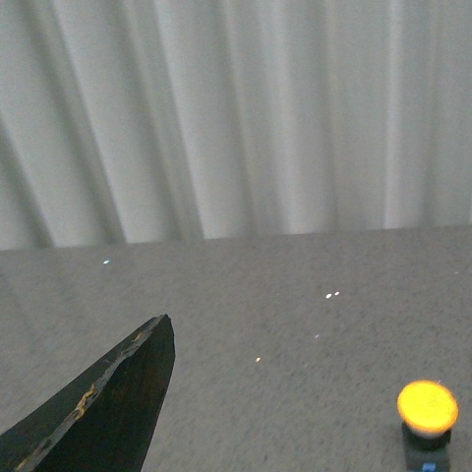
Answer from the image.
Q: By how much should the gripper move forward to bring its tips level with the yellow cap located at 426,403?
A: roughly 9.3cm
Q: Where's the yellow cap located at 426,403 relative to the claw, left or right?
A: right
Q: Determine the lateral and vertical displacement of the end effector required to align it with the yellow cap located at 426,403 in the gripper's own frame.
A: 8.0cm to the right and 15.7cm down
